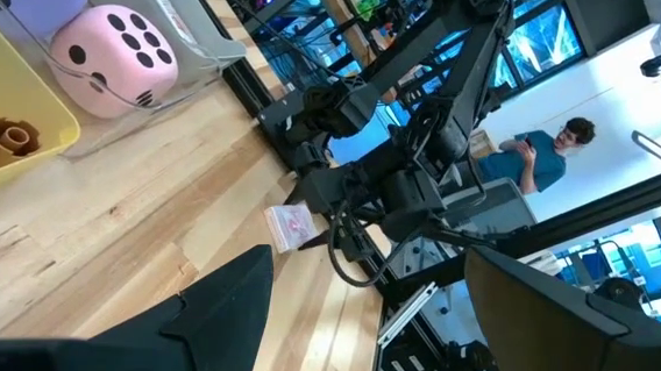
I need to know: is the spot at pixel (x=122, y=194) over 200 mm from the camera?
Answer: Yes.
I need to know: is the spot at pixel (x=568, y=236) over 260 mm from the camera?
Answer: Yes.
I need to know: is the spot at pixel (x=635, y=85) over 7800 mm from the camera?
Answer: No.
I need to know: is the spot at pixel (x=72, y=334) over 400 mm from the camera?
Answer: No.
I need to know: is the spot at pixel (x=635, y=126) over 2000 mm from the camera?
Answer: Yes.
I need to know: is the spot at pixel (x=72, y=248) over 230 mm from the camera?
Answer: Yes.
